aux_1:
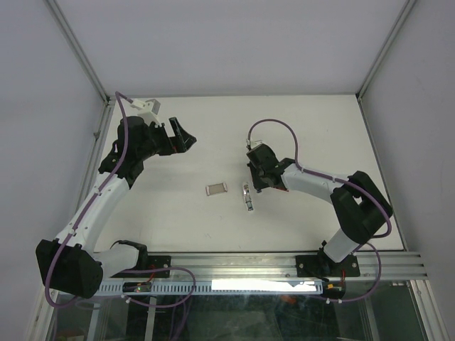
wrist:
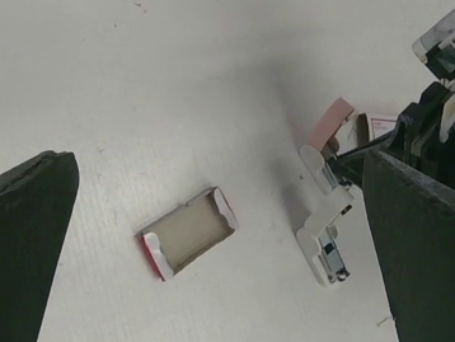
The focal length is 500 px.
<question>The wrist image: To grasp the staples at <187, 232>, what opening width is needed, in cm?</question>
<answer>4.2 cm.</answer>
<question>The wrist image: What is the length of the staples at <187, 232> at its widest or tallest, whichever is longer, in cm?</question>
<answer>7.6 cm.</answer>
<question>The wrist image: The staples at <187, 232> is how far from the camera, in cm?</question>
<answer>38.2 cm.</answer>
